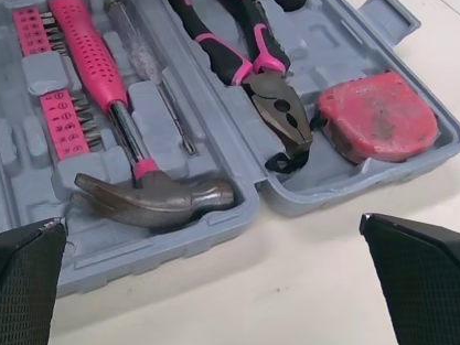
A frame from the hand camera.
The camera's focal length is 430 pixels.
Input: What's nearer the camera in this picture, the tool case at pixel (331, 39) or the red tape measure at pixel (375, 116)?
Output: the red tape measure
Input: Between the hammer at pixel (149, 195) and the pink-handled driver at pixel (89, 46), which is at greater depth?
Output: the pink-handled driver
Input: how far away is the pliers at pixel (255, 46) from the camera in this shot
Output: 26.5cm
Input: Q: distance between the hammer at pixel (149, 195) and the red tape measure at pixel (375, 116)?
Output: 13.2cm
